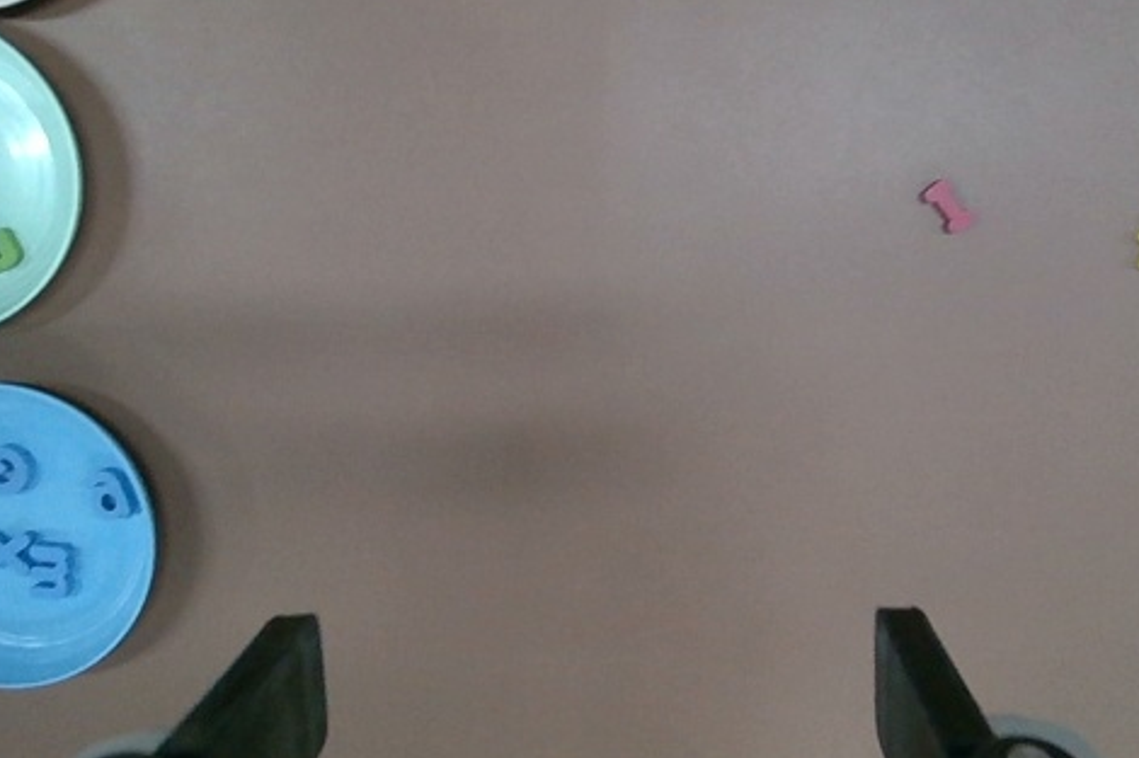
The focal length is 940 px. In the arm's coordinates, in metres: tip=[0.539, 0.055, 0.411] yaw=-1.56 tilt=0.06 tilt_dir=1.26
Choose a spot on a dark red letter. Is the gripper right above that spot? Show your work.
Dark red letter: pixel (948, 204)
Going straight down, the gripper lands at: (680, 313)
Error right in the image ≈ 0.162 m
Error up in the image ≈ 0.064 m
Image right, in the arm's axes = (cos(yaw), sin(yaw)) = (cos(-1.56), sin(-1.56)) = (0.011, -1.000)
Image up, in the arm's axes = (-sin(yaw), cos(yaw)) = (1.000, 0.011)
Move = error right × image right + error up × image up = 0.162 × (0.011, -1.000) + 0.064 × (1.000, 0.011) = (0.066, -0.161) m
Target = tip + move = (0.539, 0.055) + (0.066, -0.161) = (0.605, -0.106) m
Length of the move = √(0.066² + (-0.161)²) = 0.174 m
Lined up (within 0.02 m)? 0.174 ≥ 0.02, so no
